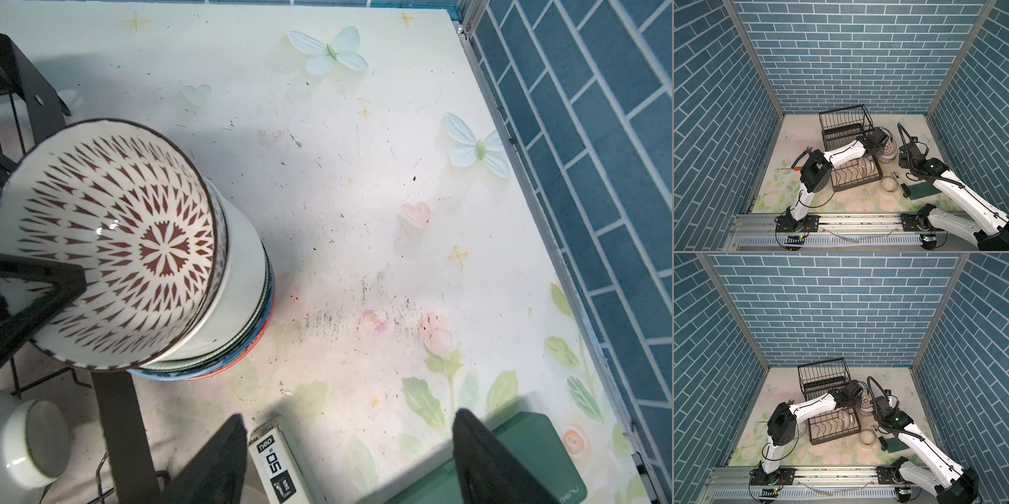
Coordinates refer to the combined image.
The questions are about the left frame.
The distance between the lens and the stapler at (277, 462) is 0.21 metres.
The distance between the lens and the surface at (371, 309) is 0.29 metres.
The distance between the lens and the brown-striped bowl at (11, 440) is 0.16 metres.
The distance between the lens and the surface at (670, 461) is 0.29 metres.
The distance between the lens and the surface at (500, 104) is 0.48 metres.
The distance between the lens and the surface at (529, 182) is 0.42 metres.
